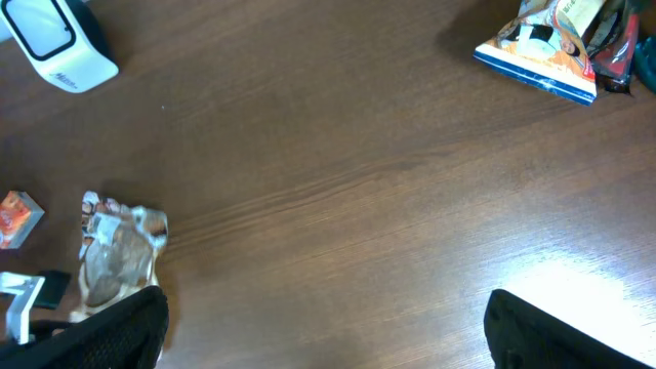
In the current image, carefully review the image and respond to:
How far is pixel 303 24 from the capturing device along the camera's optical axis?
0.473 m

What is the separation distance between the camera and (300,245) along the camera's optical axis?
46.0 cm

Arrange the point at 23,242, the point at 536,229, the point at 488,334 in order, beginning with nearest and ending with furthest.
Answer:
the point at 488,334 → the point at 536,229 → the point at 23,242

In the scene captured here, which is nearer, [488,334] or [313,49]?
[488,334]

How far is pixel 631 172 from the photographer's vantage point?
40.8 centimetres

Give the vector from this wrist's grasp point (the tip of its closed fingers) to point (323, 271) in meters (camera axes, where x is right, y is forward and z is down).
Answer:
(-0.002, 0.359, 0.084)

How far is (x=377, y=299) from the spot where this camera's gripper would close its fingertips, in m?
0.375

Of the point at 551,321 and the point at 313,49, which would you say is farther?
the point at 313,49

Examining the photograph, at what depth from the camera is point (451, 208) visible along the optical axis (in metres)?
0.435

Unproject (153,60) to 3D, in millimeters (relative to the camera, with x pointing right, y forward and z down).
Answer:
(-261, 502, -187)

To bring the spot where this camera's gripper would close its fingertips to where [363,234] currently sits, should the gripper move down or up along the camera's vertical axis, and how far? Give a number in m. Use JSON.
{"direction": "down", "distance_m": 0.033}

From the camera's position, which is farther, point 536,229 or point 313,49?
point 313,49

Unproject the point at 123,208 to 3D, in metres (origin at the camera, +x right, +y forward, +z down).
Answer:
(-0.273, 0.448, 0.034)

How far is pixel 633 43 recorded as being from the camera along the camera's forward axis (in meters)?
0.391

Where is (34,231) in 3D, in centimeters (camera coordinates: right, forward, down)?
(-45.7, 51.8, 7.4)

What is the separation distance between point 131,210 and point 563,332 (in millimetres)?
494

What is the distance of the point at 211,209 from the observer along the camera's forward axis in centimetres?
47.9

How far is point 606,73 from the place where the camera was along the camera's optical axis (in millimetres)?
402

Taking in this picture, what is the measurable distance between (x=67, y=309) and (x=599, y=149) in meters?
0.778

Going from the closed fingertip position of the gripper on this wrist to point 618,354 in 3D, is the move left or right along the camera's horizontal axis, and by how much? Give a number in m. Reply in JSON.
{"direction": "right", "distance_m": 0.054}

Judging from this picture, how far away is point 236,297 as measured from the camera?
469mm

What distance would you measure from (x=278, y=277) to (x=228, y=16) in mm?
386

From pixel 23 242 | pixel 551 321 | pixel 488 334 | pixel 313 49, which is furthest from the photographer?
pixel 23 242

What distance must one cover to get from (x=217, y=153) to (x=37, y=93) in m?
0.324

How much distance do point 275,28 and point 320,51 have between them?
0.077 m

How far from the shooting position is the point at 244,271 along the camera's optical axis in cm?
46.9

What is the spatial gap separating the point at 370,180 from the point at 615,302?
334 mm
